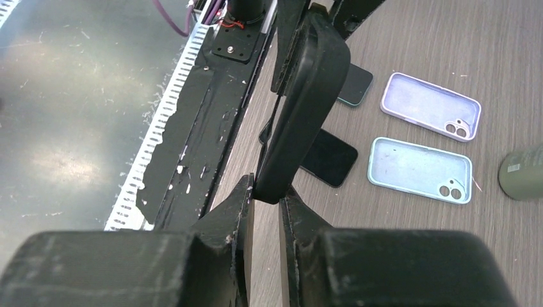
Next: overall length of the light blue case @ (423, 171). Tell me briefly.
The maximum extent of the light blue case @ (423, 171) is roughly 157 mm.
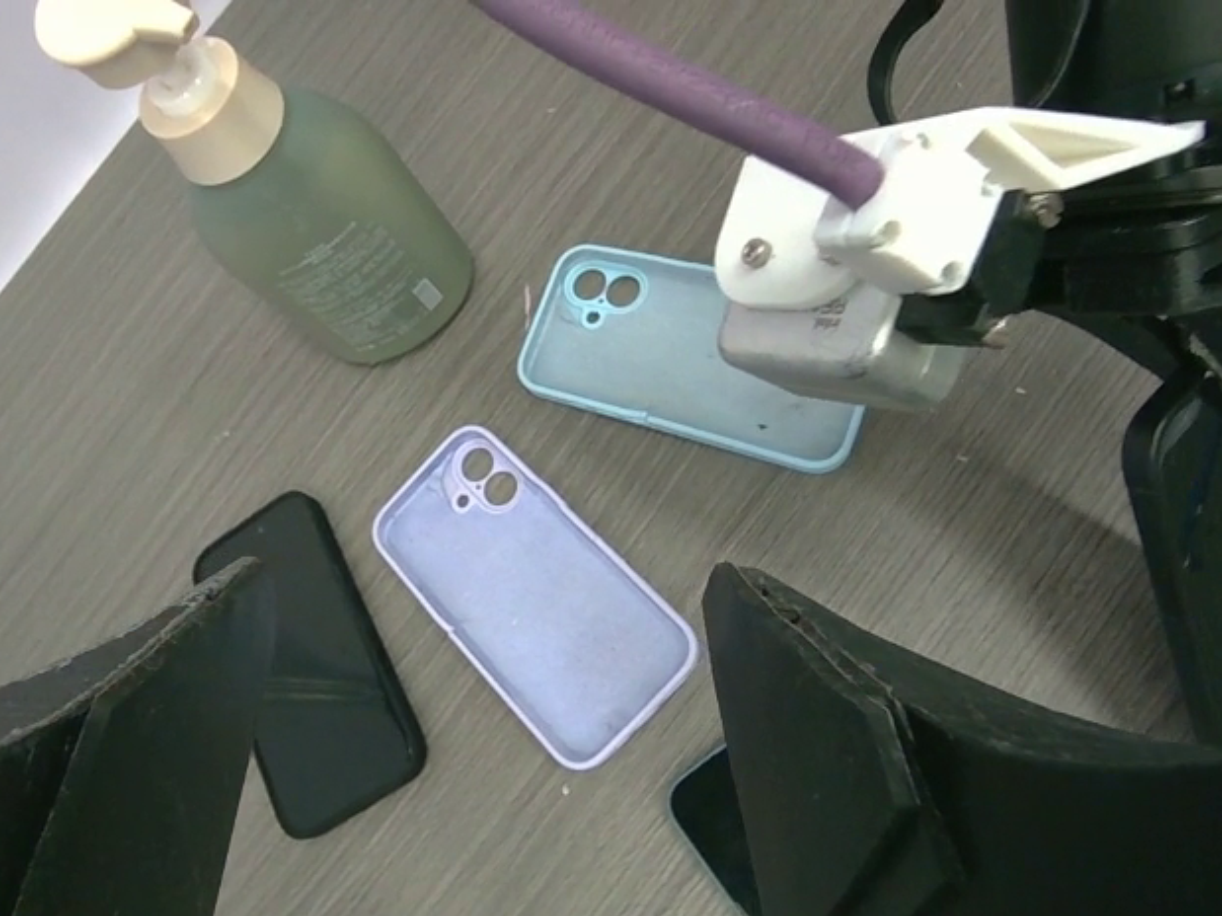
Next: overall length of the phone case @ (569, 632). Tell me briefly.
The maximum extent of the phone case @ (569, 632) is roughly 153 mm.
